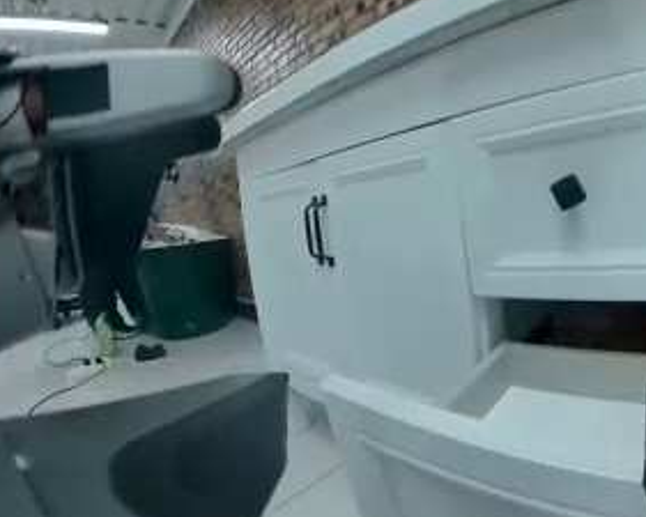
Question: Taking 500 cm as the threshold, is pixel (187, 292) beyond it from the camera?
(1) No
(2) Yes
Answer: 1

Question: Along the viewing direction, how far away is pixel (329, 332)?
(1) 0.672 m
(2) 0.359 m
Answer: 1

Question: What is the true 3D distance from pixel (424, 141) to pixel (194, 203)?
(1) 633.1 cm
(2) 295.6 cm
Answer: 2

